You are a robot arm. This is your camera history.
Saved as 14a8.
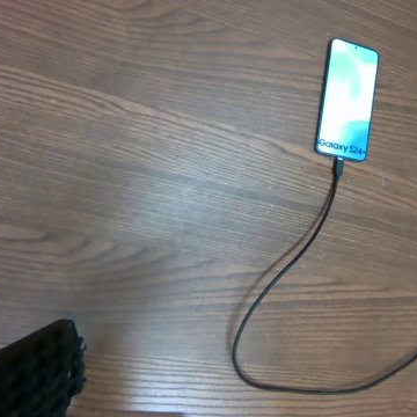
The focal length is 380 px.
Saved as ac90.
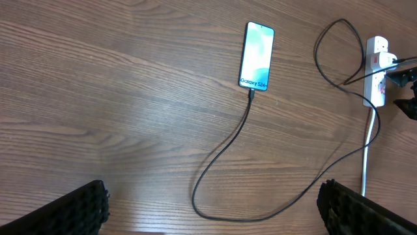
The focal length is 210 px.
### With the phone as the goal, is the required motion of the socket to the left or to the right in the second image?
Left.

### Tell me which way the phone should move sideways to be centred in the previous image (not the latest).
Left.

